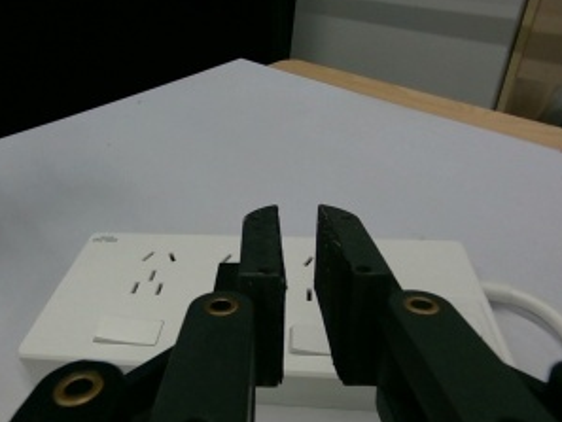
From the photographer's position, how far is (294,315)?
0.189 metres

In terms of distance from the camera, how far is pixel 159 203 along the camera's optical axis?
30.3cm

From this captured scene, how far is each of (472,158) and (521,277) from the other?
13.5cm

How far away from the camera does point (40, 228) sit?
0.282 m

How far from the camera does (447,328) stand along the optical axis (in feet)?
0.220

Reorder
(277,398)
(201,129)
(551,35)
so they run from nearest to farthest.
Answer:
1. (277,398)
2. (201,129)
3. (551,35)

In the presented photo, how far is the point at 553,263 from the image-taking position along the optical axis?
24.5cm

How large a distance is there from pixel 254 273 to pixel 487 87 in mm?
1448

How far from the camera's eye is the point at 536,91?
1485 mm

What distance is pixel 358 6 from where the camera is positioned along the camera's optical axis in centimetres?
138.7

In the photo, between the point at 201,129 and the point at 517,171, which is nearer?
the point at 517,171

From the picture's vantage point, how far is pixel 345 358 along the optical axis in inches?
3.35

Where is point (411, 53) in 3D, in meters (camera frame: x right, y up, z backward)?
(0.429, 0.518, -1.374)

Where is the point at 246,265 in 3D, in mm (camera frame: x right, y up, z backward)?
(-7, -11, -79)

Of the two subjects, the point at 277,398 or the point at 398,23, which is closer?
the point at 277,398

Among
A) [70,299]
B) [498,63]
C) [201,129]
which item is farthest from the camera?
[498,63]

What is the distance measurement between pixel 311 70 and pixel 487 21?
924mm

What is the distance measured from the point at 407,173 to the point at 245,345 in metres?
0.290

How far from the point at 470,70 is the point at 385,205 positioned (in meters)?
1.220

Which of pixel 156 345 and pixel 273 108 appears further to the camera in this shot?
pixel 273 108

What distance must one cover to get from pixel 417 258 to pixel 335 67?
1439mm

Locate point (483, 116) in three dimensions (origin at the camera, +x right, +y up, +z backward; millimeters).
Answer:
(215, 101, -448)

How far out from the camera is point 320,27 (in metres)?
1.494
